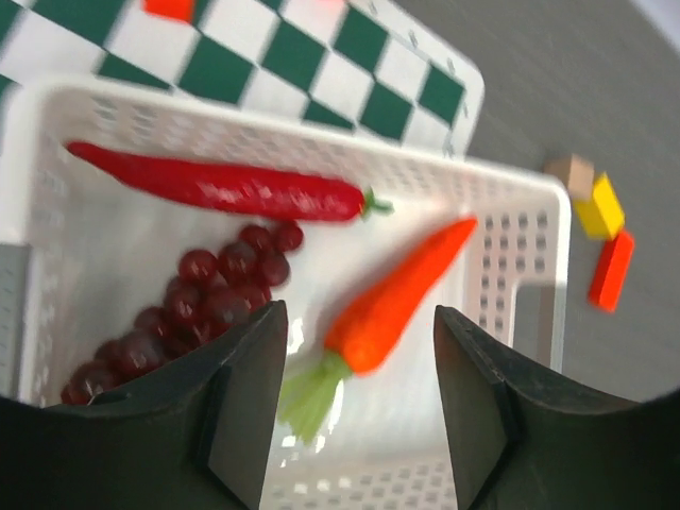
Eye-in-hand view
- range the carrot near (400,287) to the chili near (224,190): 124 millimetres
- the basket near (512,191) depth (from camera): 296 millimetres
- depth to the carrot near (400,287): 297 millimetres
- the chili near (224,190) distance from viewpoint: 257 millimetres
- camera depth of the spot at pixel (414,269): 306 millimetres
